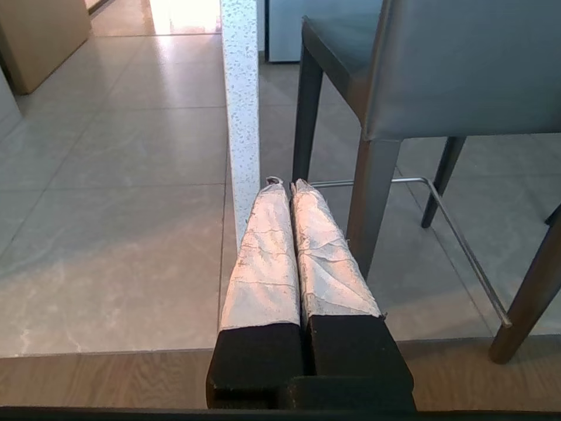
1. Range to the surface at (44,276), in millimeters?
950 millimeters
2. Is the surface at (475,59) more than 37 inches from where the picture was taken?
No
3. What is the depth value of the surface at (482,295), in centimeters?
97.0 centimeters
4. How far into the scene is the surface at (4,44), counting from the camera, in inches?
65.7 inches
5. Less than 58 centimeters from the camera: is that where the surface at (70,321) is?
No
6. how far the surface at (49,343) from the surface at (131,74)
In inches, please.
66.0 inches
